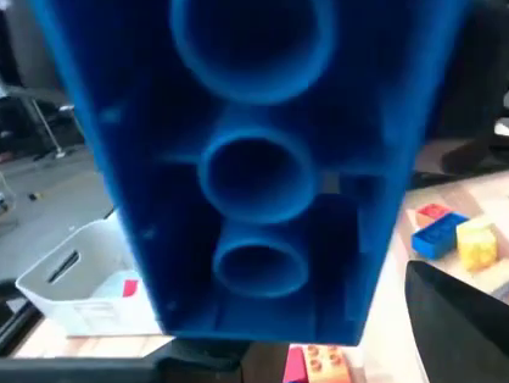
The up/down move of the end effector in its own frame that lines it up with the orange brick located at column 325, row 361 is 0.17 metres down.
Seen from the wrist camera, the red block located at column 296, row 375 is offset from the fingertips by 0.02 metres left.
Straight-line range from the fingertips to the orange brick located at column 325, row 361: 0.23 metres.
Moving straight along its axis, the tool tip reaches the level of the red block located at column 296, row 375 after 0.15 metres.
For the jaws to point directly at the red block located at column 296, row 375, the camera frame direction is down.
